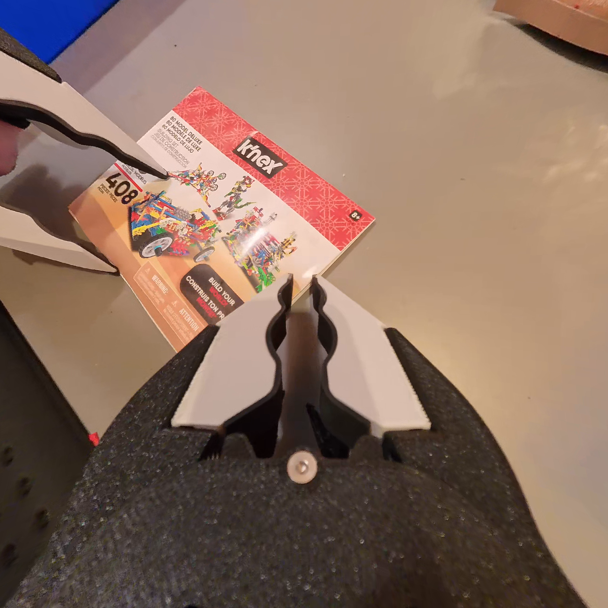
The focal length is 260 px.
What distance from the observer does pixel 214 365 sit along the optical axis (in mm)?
79

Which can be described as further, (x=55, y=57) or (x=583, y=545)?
(x=55, y=57)

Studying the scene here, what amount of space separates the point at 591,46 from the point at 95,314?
0.359 metres

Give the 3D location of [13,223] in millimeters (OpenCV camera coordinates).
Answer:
(-159, -44, 140)

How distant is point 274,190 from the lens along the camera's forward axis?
17.7 cm

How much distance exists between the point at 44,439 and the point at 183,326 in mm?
99

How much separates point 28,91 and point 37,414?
18.3 cm

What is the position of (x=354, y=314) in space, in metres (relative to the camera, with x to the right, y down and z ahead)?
(0.020, 0.004, 0.102)

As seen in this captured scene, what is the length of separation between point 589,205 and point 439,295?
96mm

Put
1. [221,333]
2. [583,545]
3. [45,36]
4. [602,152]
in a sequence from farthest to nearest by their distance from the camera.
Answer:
[45,36] → [602,152] → [583,545] → [221,333]

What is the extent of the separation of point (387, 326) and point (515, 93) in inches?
6.80

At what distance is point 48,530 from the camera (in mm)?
133

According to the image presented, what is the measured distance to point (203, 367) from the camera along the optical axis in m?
0.078

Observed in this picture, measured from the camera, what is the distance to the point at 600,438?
4.70 inches

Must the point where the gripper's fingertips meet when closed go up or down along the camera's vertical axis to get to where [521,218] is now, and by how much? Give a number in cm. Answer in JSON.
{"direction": "up", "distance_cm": 3.5}

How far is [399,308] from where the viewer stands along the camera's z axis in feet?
0.483

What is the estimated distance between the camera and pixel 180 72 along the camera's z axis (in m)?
0.217

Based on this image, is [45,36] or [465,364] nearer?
[465,364]

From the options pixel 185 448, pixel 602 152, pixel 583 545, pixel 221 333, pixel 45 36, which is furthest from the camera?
pixel 45 36

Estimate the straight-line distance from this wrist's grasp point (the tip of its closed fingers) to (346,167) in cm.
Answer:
8.5

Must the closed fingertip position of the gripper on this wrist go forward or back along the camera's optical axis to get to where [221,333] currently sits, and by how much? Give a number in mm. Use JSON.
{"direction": "back", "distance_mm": 61}

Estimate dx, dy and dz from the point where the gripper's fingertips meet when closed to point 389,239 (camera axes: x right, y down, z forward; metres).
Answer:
(0.052, -0.025, 0.005)

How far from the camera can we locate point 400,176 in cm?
16.5

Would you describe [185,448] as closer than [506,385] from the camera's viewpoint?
Yes

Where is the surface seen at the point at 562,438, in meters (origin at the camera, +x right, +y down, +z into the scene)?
(0.124, 0.064, 0.122)

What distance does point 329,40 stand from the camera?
199mm

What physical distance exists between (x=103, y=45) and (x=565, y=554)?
0.487 m
